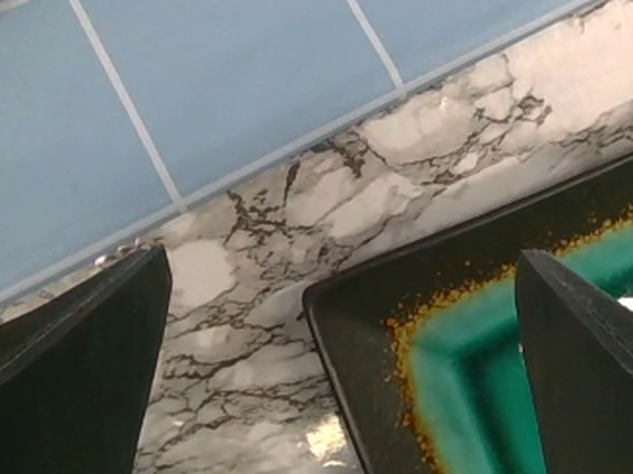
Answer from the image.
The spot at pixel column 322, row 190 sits 261 millimeters from the camera.
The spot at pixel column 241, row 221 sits 258 millimeters from the camera.
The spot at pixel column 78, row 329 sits 110 millimeters from the camera.
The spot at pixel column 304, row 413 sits 265 millimeters from the camera.
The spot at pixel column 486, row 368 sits 261 millimeters from the camera.
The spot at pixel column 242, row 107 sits 252 millimeters from the camera.
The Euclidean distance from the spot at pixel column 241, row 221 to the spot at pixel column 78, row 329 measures 149 millimeters.
